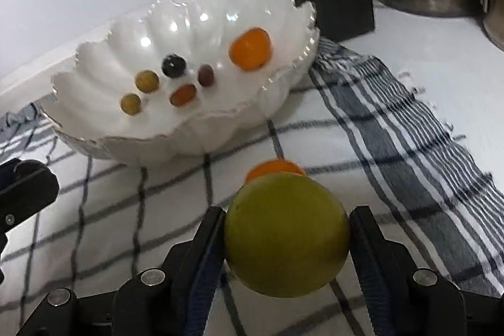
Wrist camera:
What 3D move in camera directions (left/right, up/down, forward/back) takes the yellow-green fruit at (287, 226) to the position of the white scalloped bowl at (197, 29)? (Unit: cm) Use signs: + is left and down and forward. (+11.6, -15.4, +30.4)
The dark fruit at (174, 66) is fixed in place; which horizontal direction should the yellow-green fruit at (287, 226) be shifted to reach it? left
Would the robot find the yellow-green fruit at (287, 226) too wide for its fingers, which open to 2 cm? Yes.
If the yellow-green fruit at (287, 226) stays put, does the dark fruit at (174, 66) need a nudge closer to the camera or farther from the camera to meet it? closer
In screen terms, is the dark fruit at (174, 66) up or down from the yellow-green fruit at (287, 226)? up
